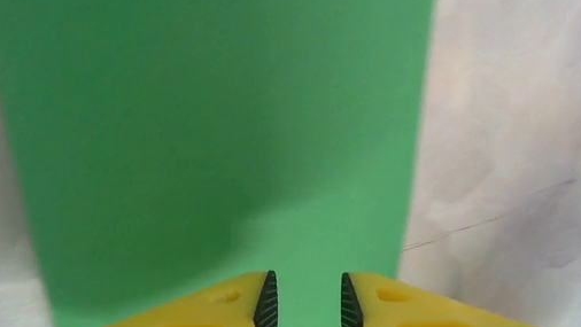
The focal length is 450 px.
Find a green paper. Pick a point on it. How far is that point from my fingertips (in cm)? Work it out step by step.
Where the fingertips would meet: at (308, 294), depth ≈ 9.3 cm
Green paper: at (204, 16), depth ≈ 8.9 cm
Ahead = object depth - fingertip depth = 8.9 - 9.3 = -0.4 cm
Right of the fingertips ≈ -2.0 cm
Down from the fingertips ≈ -5.6 cm
Distance = √(ahead² + right² + down²) = √((-0.4)² + (-2.0)² + (-5.6)²) = 6.0 cm
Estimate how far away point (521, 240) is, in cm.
18.7
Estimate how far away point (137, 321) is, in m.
0.069
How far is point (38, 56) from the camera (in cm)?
7.7
